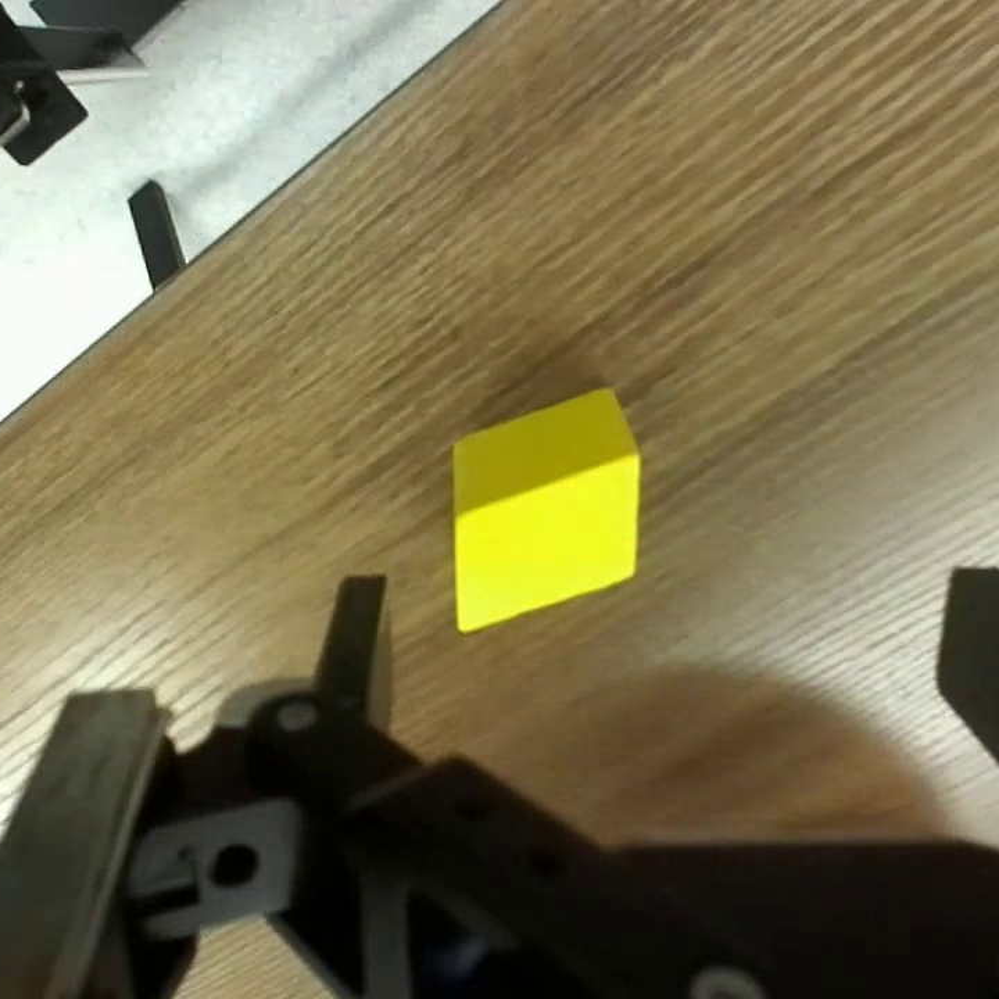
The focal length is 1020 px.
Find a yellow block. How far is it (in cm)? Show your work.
Location: (547, 469)
Edge pixels: (456, 536), (638, 477)
Apparent span = √((638 − 456)² + (536 − 477)²) = 191 px
Actual span ≈ 4.0 cm
Distance = focal length × actual span ÷ apparent span = 1020 × 4.0 ÷ 191 = 21.4 cm
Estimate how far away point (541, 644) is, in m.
0.264
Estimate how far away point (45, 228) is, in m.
0.856
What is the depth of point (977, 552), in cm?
25.4
